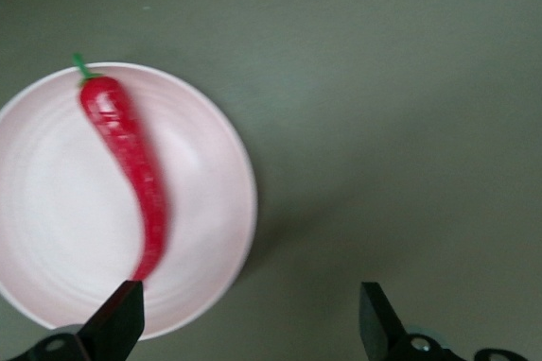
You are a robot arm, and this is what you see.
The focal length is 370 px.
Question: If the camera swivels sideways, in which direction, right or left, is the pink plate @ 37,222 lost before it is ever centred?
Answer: right

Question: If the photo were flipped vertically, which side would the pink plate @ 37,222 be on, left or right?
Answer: left

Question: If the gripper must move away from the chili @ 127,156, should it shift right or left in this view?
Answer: right

